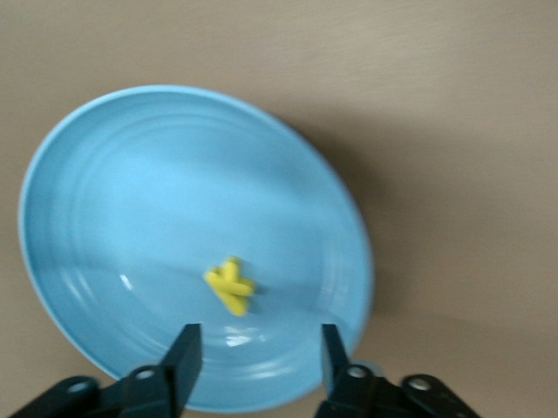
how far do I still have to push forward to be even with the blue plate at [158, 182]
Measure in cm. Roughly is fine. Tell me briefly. Approx. 3 centimetres.
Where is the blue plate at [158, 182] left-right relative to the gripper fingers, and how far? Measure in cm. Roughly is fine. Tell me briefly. Probably 6 centimetres left.
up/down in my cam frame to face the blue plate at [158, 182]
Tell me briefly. Looks like up.
